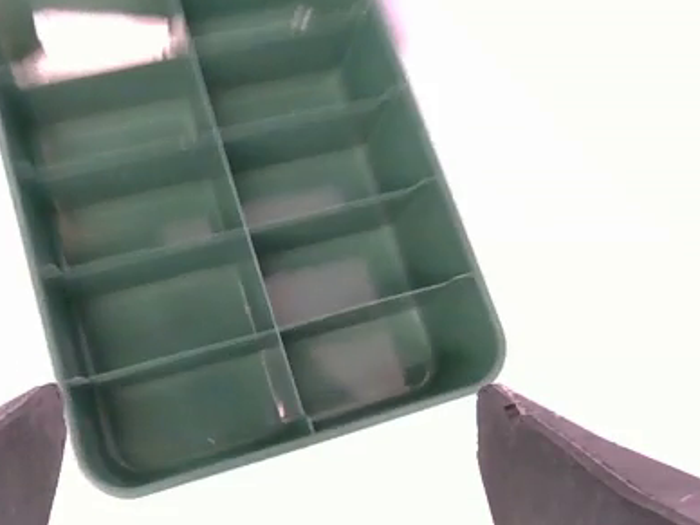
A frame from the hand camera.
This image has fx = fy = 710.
<question>the point at <296, 516> further than 0.2 meters from cam</question>
<answer>yes</answer>
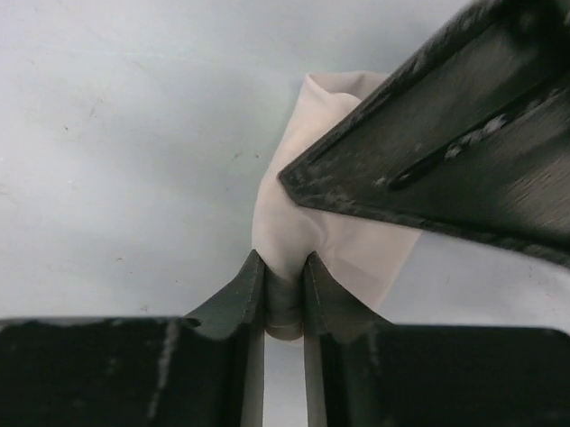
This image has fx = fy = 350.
<question>the point at <103, 146> further than 0.089 meters from cam</question>
<answer>yes</answer>
